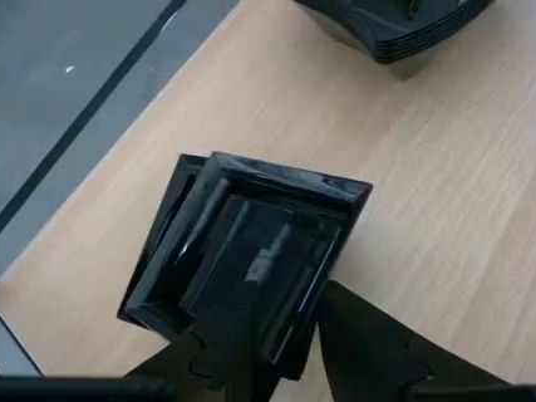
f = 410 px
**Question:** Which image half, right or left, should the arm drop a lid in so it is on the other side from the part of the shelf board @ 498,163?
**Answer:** Left.

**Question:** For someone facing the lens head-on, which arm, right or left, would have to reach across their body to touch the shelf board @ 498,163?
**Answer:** Right.

